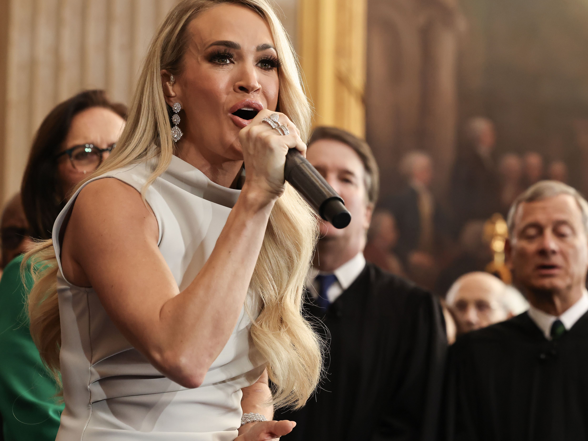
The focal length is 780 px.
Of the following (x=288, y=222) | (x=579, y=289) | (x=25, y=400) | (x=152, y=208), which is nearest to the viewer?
(x=152, y=208)

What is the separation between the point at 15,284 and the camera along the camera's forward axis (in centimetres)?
234

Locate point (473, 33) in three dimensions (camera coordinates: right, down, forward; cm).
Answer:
(197, -205, 851)

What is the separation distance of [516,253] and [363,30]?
14.9 ft

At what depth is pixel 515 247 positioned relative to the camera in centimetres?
359

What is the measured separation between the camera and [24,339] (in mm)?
2323

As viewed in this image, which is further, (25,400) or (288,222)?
(25,400)

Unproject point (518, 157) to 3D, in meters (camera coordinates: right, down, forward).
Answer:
(2.45, -0.68, 8.44)

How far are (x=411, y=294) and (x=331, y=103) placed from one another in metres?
3.38

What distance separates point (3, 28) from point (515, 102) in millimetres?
5287

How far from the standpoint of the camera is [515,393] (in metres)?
3.47

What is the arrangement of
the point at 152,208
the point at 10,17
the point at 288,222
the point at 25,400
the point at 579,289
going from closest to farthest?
the point at 152,208 → the point at 288,222 → the point at 25,400 → the point at 579,289 → the point at 10,17

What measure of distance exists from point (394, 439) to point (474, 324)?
92.1 inches

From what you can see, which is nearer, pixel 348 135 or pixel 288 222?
pixel 288 222

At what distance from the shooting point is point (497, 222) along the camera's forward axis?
26.4 ft

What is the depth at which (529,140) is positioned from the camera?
849 cm

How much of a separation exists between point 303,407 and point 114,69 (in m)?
3.74

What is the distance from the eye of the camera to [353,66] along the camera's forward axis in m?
7.20

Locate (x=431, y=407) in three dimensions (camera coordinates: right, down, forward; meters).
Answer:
(0.58, 0.79, 3.26)

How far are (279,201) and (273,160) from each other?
0.40 metres

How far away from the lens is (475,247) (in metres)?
7.95

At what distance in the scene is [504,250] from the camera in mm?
3781
